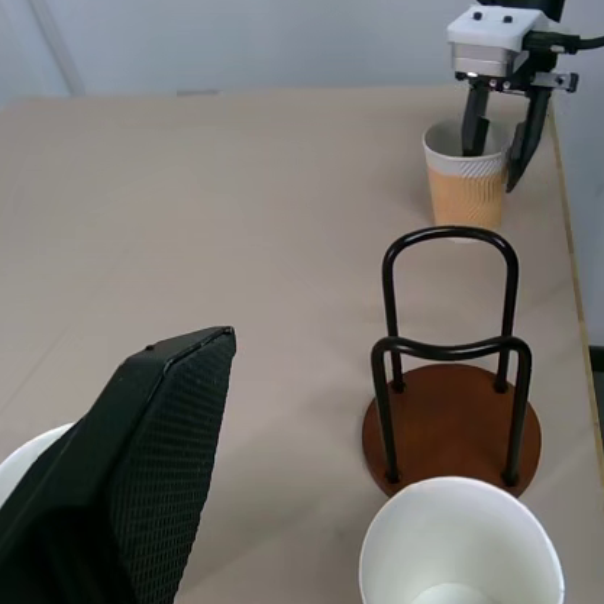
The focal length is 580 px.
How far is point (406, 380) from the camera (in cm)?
36.4
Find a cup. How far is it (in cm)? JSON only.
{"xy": [459, 568], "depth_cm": 26.0}
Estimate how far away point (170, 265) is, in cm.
49.9
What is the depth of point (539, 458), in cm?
31.3
